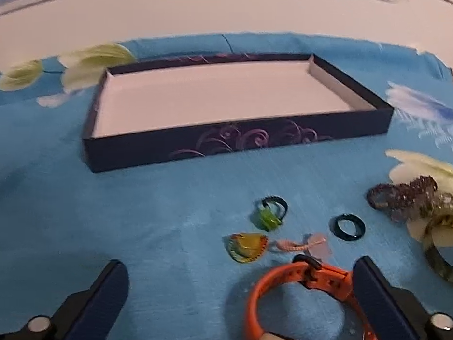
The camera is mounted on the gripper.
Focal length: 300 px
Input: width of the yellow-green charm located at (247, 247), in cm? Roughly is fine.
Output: approx. 2 cm
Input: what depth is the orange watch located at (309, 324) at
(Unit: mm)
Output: approx. 133 mm
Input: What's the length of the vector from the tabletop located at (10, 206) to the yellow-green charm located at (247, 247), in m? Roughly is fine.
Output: approx. 0.19 m
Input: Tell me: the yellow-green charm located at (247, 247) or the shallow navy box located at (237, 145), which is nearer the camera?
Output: the yellow-green charm
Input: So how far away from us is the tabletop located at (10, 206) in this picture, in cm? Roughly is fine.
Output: approx. 18 cm
